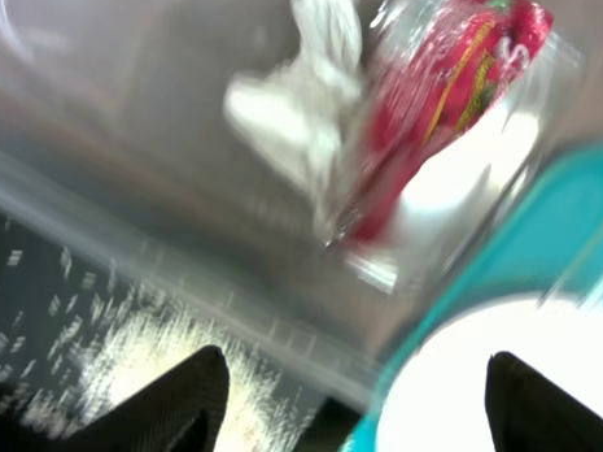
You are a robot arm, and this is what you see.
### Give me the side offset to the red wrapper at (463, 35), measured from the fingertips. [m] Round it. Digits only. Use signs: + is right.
0.05

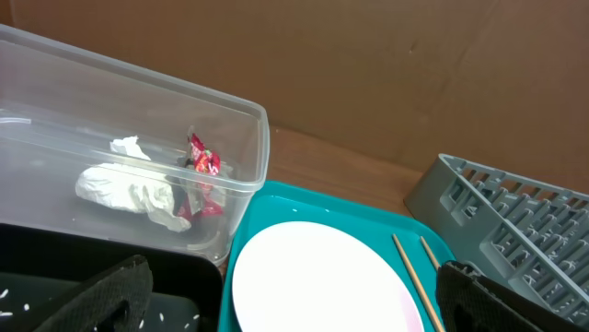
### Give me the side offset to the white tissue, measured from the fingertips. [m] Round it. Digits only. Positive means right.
-0.16

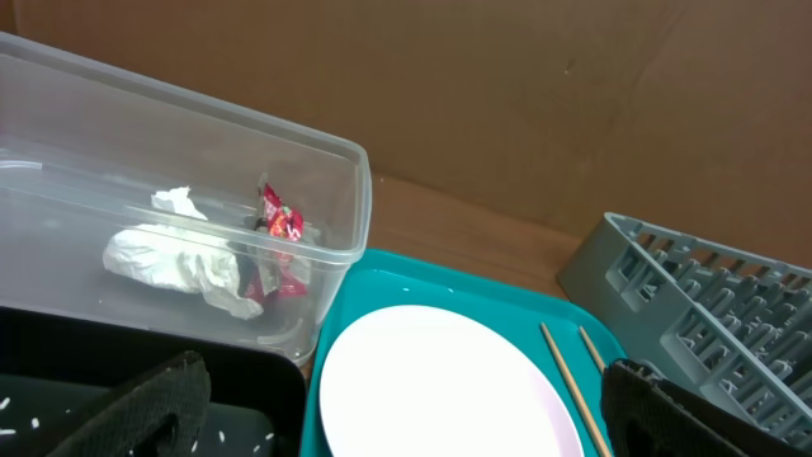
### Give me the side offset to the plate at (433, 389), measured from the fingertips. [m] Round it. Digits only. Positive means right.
0.02

